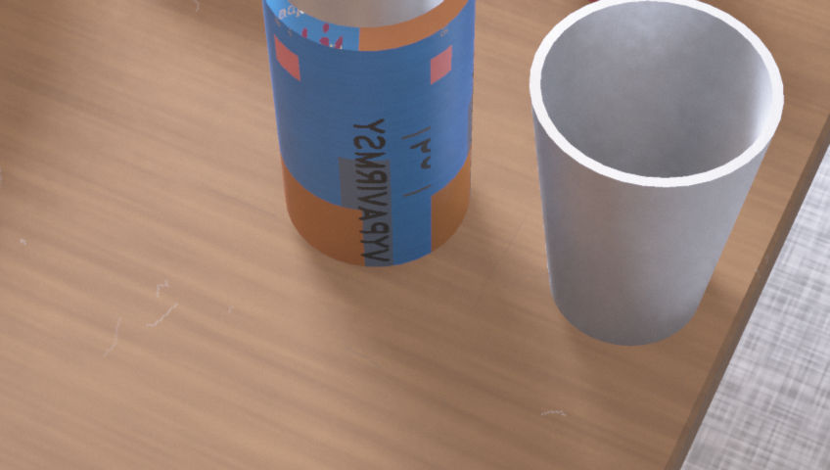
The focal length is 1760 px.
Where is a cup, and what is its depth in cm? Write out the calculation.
Location: (646, 122)
Opposite edges: (538, 172), (756, 172)
Size in the image = 756 - 538 = 218 px
True size ≈ 6.3 cm
Distance from the camera = focal length * true size / size in the image = 1760 * 6.3 / 218 = 50.9 cm
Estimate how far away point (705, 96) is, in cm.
54.1
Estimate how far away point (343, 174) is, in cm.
54.3
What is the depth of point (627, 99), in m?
0.55
